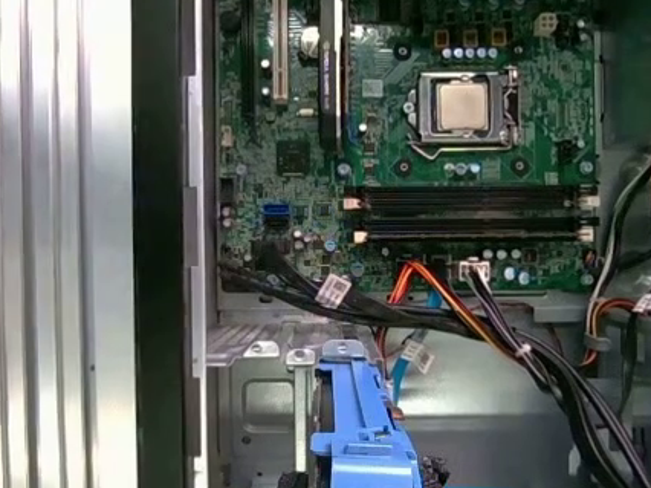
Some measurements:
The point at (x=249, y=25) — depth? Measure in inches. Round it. 15
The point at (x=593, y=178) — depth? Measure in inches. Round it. 15
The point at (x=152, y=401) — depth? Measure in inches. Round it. 9
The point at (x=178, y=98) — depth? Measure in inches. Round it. 9
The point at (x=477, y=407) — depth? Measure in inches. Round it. 16
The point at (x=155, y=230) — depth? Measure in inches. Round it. 9
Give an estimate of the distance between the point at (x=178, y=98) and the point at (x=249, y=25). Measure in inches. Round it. 7
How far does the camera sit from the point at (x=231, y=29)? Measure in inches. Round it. 15
